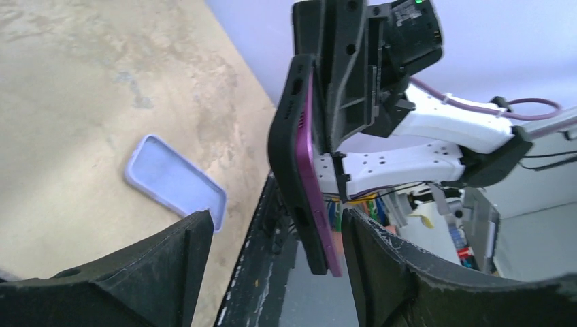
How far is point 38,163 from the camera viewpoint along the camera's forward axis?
259mm

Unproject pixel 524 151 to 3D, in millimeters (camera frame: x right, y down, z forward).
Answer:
(330, -21, 413)

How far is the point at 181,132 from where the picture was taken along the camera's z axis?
42.9 cm

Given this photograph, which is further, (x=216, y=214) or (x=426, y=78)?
(x=426, y=78)

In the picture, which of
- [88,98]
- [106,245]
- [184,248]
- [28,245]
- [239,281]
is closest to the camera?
[184,248]

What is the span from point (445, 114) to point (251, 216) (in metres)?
0.335

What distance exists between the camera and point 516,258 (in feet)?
9.109

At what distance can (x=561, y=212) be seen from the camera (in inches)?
111.29

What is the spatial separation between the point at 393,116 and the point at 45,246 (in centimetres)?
37.5

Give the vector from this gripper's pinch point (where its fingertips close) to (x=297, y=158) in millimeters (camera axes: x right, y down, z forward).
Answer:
(10, -29, -14)

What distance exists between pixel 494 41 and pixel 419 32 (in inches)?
18.61

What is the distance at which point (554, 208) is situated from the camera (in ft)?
9.419

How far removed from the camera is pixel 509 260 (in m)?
2.791

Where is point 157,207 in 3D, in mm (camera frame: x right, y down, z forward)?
(-163, 49, 350)

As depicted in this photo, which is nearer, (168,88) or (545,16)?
(168,88)

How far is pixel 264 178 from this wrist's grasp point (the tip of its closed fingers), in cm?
43.9

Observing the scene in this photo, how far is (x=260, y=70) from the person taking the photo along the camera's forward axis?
732 mm

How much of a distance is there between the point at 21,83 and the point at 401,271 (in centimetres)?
35.9

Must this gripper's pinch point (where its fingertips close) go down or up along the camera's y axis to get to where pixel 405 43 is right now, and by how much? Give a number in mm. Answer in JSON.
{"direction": "up", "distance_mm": 146}

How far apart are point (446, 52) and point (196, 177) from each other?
589 mm

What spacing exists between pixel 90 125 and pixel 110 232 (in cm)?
11.7

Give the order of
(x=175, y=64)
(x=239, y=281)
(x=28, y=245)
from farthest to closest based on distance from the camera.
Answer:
(x=175, y=64), (x=239, y=281), (x=28, y=245)

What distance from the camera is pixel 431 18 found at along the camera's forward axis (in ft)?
0.893

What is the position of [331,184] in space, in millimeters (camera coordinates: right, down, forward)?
(65, 31, 498)

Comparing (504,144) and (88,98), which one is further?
(504,144)

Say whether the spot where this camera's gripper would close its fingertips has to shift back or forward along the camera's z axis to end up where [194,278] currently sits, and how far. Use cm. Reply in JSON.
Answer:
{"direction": "back", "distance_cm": 2.7}

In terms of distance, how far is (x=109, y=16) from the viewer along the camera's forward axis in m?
0.388
